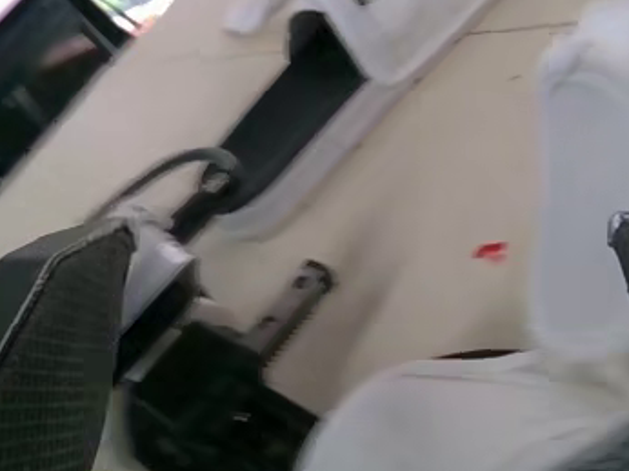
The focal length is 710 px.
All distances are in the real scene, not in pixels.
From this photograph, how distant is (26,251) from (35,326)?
1.4 cm

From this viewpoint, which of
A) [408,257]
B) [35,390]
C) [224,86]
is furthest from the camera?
[224,86]

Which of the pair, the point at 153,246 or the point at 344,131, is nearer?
the point at 153,246

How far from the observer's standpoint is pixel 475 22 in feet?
1.298

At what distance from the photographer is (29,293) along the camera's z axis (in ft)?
0.235

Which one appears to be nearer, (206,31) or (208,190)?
(208,190)

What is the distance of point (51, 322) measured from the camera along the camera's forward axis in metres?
0.074

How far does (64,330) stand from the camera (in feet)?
0.253

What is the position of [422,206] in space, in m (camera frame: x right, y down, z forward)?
(0.050, -0.014, 0.330)

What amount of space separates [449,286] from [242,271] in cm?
13.4

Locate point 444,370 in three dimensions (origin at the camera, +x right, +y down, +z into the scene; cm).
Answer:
(3.8, 3.8, 20.8)

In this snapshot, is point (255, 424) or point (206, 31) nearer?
point (255, 424)

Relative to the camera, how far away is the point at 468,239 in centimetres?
30.0

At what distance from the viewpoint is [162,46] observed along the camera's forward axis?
27.91 inches

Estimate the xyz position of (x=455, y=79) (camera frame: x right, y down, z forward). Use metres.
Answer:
(0.076, -0.084, 0.376)

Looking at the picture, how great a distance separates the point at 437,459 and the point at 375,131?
0.774 ft

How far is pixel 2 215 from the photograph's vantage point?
0.689m

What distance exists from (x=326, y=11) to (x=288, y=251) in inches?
5.15

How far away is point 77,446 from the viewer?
8.1 centimetres

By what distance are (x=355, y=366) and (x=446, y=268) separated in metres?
0.055

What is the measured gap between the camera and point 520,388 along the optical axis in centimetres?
18.6

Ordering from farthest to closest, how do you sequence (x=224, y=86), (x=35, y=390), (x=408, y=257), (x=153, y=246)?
(x=224, y=86) → (x=408, y=257) → (x=153, y=246) → (x=35, y=390)
